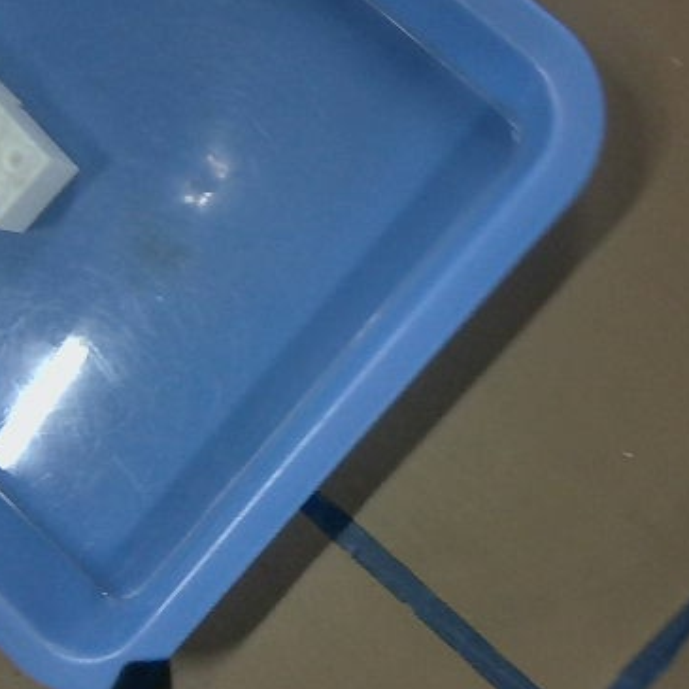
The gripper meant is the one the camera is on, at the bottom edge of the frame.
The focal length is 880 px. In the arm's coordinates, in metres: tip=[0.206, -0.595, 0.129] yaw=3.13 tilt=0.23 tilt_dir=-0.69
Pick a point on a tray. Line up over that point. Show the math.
Tray: at (321, 123)
Going straight down, the gripper lands at: (479, 543)
Gap right in the picture ≈ -0.049 m
Gap up in the picture ≈ 0.141 m
Picture right, in the arm's axes = (cos(yaw), sin(yaw)) = (cos(3.13), sin(3.13)) = (-1.000, 0.012)
Picture up, in the arm's axes = (-sin(yaw), cos(yaw)) = (-0.012, -1.000)
Move = gap right * picture right + gap up * picture up = -0.049 * (-1.000, 0.012) + 0.141 * (-0.012, -1.000) = (0.047, -0.142) m
New position = tip + move = (0.206, -0.595) + (0.047, -0.142) = (0.253, -0.737) m
Distance to move = sqrt(0.047^2 + (-0.142)^2) = 0.150 m
Already lined up (within 0.02 m)? 0.150 >= 0.02, so no
